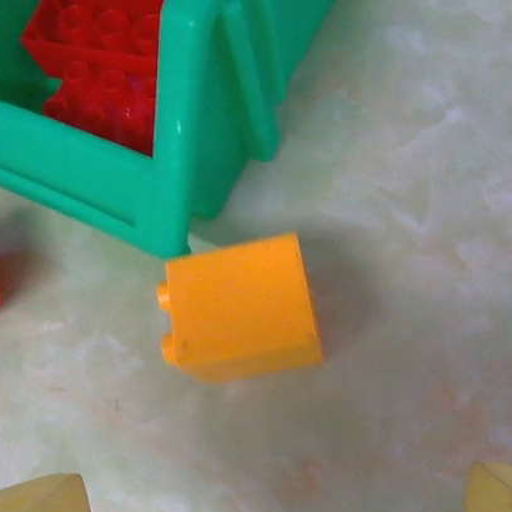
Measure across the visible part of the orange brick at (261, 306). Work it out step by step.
True span: about 3.9 cm
Opposite edges: (170, 325), (311, 297)
Span in pixels = sqrt((311 - 170)^2 + (325 - 297)^2) = 144 px
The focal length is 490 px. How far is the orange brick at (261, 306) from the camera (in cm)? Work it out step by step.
Distance from the camera = focal length * true span / span in pixels = 490 * 3.9 / 144 = 13.3 cm
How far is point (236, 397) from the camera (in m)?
0.156
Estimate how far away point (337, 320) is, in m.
0.158
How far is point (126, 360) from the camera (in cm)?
16.6
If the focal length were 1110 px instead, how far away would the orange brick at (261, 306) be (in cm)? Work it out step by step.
Distance from the camera = focal length * true span / span in pixels = 1110 * 3.9 / 144 = 30.1 cm
